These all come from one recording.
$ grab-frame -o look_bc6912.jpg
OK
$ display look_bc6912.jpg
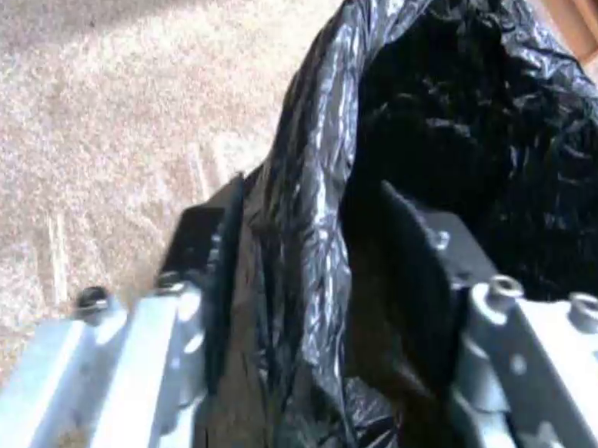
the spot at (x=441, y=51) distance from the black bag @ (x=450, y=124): 0.038 meters
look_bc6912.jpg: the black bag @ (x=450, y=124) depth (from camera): 0.203 meters
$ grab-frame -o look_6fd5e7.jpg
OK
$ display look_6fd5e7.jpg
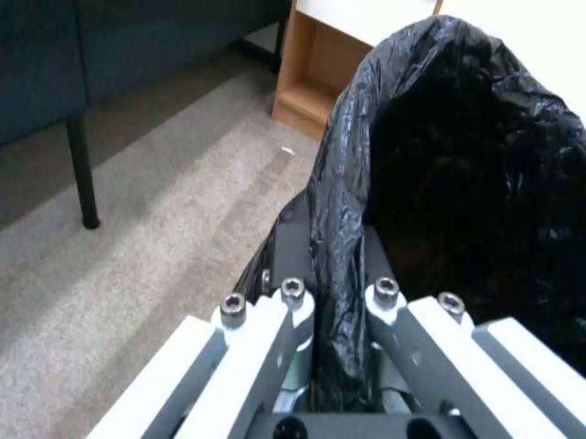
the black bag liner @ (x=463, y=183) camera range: 0.201 meters
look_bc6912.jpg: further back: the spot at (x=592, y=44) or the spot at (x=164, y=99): The spot at (x=592, y=44)
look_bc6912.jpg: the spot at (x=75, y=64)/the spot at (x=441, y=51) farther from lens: The spot at (x=75, y=64)
